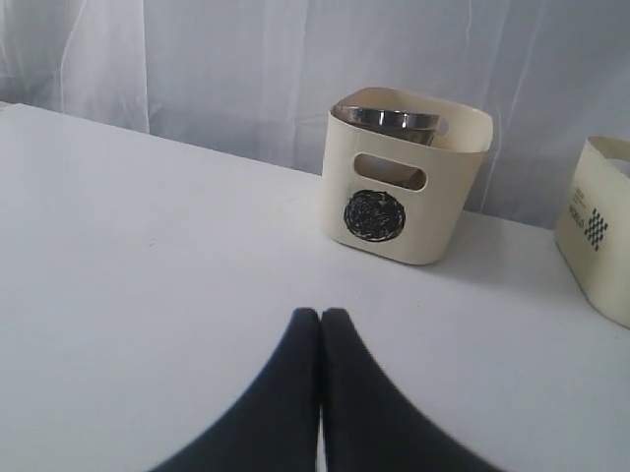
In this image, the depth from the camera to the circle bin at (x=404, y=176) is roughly 50 centimetres.
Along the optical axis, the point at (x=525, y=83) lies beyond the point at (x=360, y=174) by 18 centimetres.
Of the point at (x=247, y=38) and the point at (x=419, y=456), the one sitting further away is the point at (x=247, y=38).
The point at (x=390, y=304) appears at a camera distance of 47 centimetres.
